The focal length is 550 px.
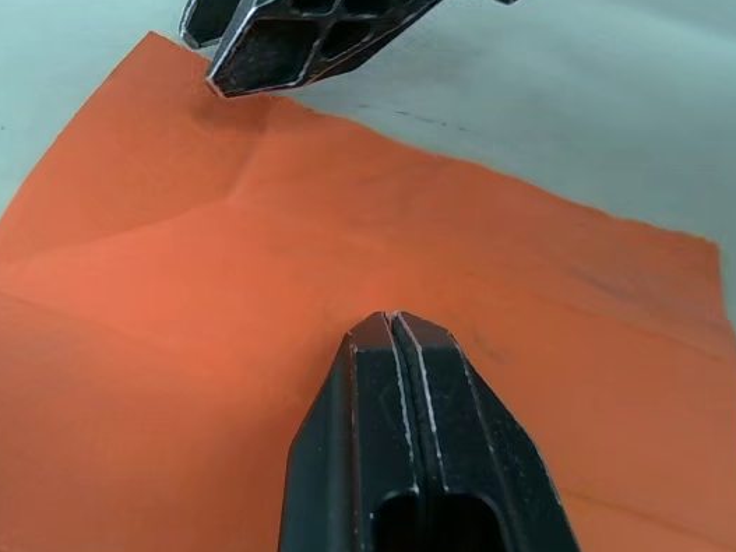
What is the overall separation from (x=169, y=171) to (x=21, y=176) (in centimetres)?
2.9

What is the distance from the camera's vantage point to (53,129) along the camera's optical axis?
116 millimetres

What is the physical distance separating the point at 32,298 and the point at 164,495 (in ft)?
0.14

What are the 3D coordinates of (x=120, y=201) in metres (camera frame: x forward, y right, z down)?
(0.108, -0.049, -0.015)

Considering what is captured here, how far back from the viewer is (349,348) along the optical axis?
0.08 meters

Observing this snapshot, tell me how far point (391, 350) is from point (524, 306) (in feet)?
0.16

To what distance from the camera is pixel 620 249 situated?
0.13 metres

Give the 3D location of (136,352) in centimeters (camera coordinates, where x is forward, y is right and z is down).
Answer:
(9.1, -3.9, 1.3)

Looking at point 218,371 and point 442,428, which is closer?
point 442,428

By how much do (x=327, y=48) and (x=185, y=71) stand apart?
0.126 ft

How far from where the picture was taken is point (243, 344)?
3.75 inches

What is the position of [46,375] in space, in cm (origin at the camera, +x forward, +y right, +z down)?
(8.6, -5.2, 1.6)

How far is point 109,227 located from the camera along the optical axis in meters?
0.10

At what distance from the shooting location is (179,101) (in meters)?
0.12

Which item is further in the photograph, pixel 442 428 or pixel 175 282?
pixel 175 282

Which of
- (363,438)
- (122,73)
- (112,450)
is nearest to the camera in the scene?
(363,438)

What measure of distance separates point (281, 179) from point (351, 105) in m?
0.03

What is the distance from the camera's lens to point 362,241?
11.5cm

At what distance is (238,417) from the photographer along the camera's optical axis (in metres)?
0.09

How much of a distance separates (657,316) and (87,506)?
11.0 cm

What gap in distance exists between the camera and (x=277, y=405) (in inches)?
3.45

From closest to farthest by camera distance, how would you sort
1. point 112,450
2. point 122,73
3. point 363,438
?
point 363,438, point 112,450, point 122,73

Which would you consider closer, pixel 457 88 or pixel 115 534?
pixel 115 534
